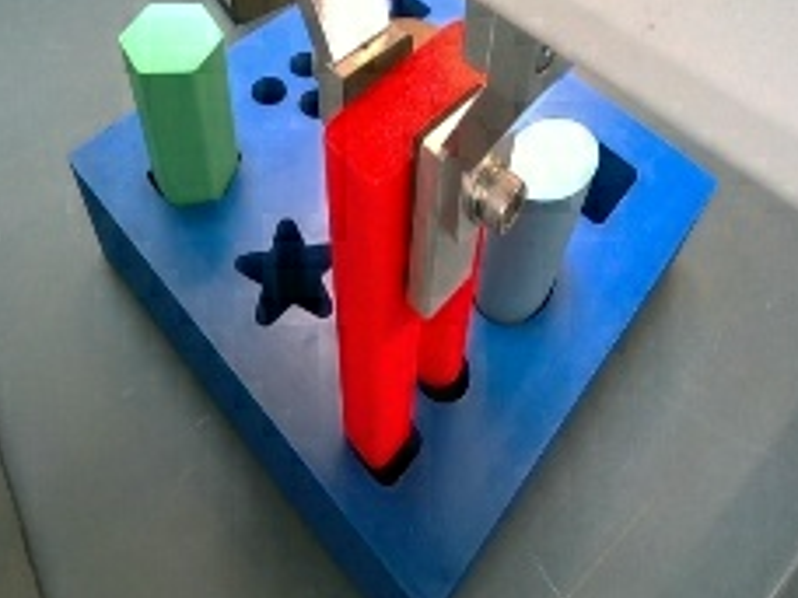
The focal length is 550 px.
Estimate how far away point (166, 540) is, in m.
0.234
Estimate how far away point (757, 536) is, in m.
0.247
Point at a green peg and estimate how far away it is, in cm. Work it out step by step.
Pixel: (173, 50)
Edges: (141, 112), (226, 91)
Apparent size = sqrt((226 - 141)^2 + (112 - 91)^2) = 88 px
Physical size: about 3.5 cm
Distance = focal length * physical size / apparent size = 550 * 3.5 / 88 = 21.9 cm
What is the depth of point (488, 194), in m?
0.111
